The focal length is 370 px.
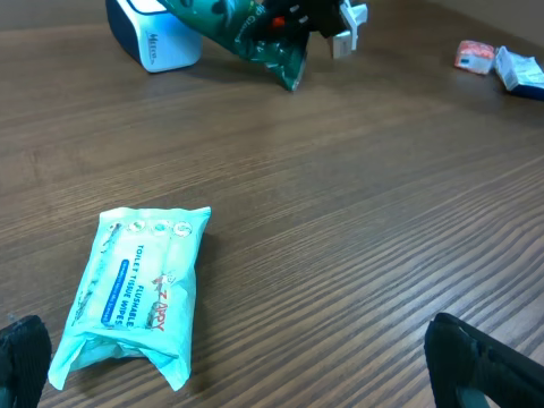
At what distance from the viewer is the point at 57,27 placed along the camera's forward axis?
49.9cm

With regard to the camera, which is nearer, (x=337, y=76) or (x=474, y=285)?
(x=474, y=285)

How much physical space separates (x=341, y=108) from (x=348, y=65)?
0.14 meters

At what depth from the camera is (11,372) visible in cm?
7.4

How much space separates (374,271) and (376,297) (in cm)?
2.4

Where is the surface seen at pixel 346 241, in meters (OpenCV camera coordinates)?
(0.060, 0.031, 0.307)

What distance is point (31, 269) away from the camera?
235 mm

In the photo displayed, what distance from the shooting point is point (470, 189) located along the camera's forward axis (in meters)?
0.39

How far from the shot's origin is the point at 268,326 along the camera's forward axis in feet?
0.79

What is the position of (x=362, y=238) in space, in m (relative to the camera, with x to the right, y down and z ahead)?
(0.074, 0.029, 0.314)

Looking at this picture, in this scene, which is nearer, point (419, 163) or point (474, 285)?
point (474, 285)

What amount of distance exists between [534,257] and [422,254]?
0.346ft

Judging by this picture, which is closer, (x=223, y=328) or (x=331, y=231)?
(x=223, y=328)

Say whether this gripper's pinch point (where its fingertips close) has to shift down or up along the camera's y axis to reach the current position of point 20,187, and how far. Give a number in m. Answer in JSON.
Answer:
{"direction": "up", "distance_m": 0.048}

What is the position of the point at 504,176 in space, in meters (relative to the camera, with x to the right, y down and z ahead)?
(0.253, -0.030, 0.422)

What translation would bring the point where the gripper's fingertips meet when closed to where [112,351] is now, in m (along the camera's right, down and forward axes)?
(-0.077, 0.046, 0.097)

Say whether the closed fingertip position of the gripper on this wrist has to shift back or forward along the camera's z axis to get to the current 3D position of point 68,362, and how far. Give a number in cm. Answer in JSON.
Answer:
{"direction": "forward", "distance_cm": 8.1}

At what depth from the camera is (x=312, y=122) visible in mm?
432

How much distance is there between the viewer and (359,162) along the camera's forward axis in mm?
392

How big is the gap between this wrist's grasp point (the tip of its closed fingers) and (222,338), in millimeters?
146

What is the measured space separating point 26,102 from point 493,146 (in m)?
0.53

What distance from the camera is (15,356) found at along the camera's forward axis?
75 mm

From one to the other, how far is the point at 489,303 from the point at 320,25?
33.2cm

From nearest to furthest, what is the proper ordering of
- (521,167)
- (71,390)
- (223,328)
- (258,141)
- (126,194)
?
(71,390) < (223,328) < (126,194) < (258,141) < (521,167)

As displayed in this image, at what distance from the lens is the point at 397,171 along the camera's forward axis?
0.39 meters

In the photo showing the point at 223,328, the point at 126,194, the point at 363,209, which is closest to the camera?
the point at 223,328

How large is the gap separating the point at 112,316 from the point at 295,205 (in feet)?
0.60
